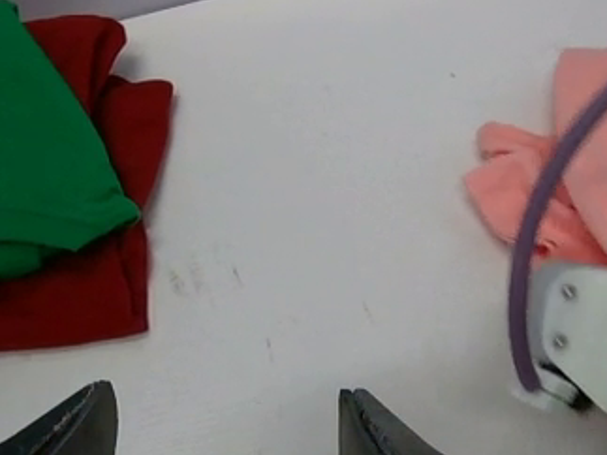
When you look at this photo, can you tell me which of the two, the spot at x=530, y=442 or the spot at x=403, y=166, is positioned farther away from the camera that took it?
the spot at x=403, y=166
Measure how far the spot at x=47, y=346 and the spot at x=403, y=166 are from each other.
26.4 cm
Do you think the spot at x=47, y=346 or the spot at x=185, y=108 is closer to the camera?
the spot at x=47, y=346
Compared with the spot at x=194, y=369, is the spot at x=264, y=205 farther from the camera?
yes
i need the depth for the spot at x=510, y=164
50.1 cm
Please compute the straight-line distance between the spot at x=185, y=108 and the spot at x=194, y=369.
21.3 cm
